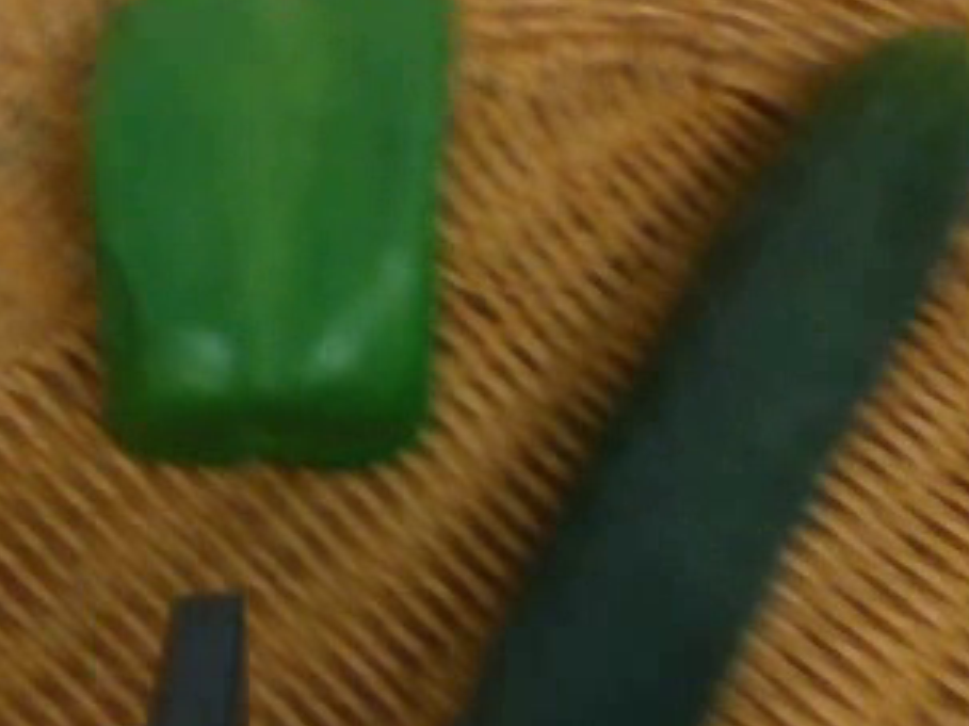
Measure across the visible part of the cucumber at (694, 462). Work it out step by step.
Real size: about 3.4 cm
Edges: (613, 420), (803, 520)
Apparent size = sqrt((803 - 613)^2 + (520 - 420)^2) = 215 px
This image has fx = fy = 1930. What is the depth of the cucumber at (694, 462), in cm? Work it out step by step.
Distance = focal length * real size / apparent size = 1930 * 3.4 / 215 = 30.5 cm
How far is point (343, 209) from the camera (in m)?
0.303
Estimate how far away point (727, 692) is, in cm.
33.3
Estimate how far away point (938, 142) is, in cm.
33.8
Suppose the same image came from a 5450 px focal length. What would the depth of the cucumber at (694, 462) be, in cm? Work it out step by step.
Distance = focal length * real size / apparent size = 5450 * 3.4 / 215 = 86.2 cm
